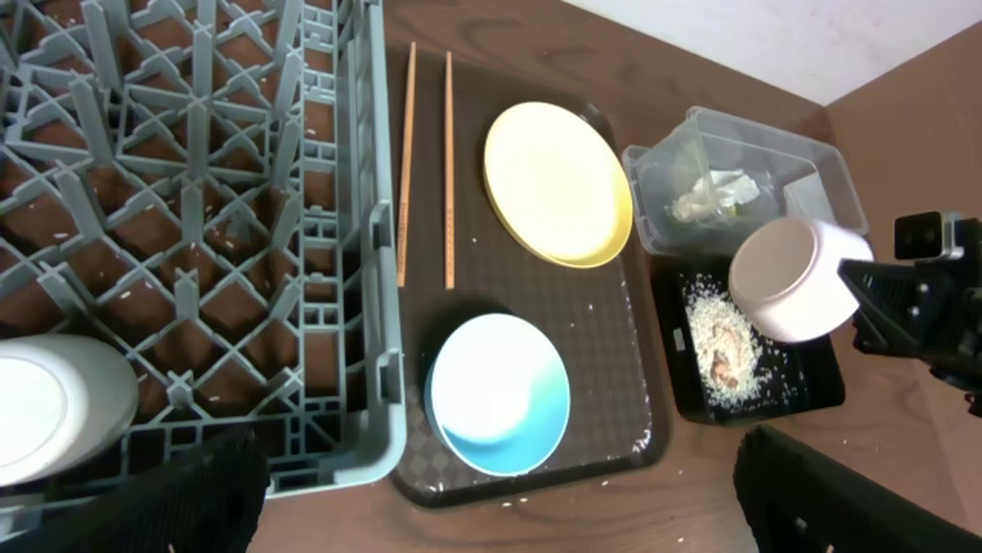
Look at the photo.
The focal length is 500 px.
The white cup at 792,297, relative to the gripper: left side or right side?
right
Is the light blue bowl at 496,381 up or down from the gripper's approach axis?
down
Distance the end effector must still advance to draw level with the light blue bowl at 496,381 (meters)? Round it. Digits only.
0.27
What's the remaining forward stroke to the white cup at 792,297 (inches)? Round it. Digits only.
11
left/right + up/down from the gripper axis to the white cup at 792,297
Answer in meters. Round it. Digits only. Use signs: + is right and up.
(0.24, -0.12)
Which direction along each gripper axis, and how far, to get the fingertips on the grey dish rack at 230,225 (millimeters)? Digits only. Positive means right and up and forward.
(-186, -49, 259)
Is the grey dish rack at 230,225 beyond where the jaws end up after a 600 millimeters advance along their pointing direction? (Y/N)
N.
